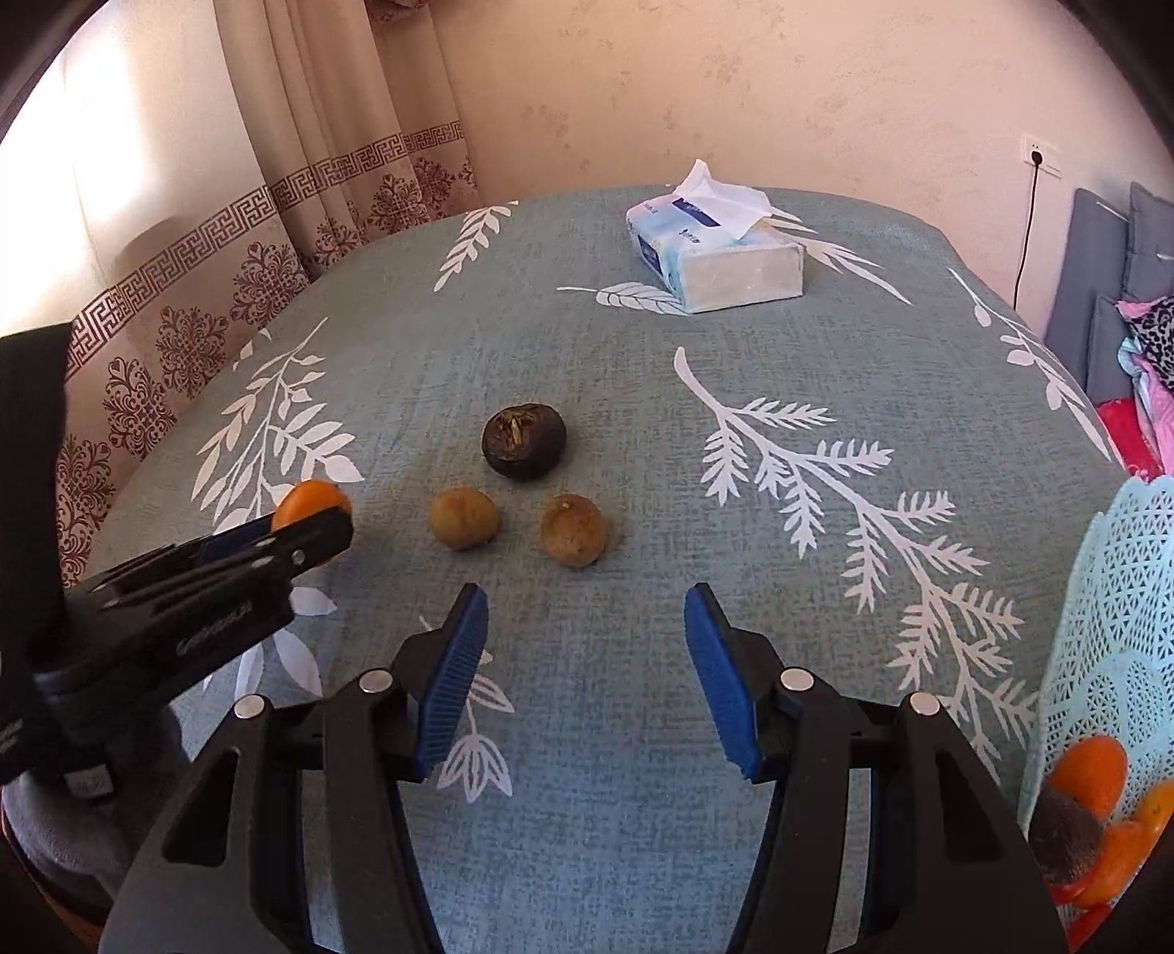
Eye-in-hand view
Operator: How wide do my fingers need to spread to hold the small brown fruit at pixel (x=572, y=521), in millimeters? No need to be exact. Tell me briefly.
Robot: Approximately 25 millimeters.
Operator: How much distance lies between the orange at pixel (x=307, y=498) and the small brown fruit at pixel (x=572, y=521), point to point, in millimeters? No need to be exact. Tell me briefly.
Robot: Straight line: 113 millimeters.
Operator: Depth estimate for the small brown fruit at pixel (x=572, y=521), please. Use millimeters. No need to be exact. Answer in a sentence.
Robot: The small brown fruit at pixel (x=572, y=521) sits about 164 millimeters away.
